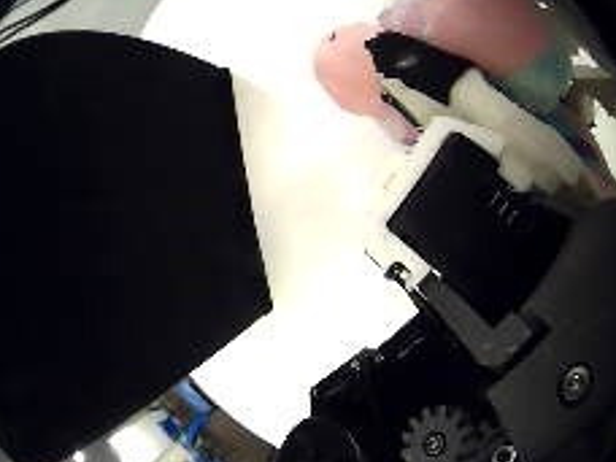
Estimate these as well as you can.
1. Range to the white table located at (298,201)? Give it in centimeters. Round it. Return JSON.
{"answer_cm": 17}
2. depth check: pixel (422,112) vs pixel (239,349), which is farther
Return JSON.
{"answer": "pixel (239,349)"}
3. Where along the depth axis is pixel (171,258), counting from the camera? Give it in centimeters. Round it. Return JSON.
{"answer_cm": 11}
